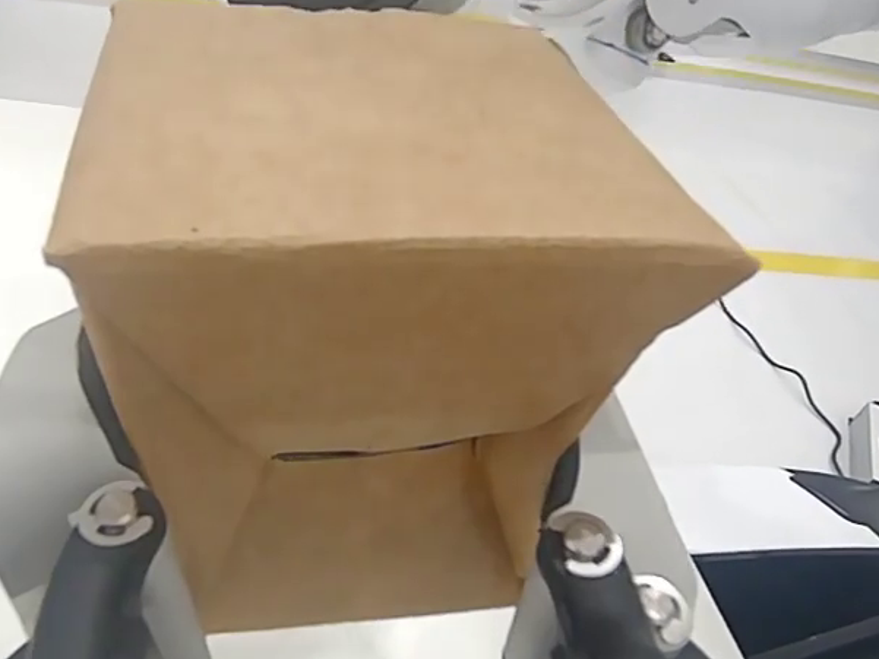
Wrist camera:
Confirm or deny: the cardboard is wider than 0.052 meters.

yes

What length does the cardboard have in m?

0.104 meters

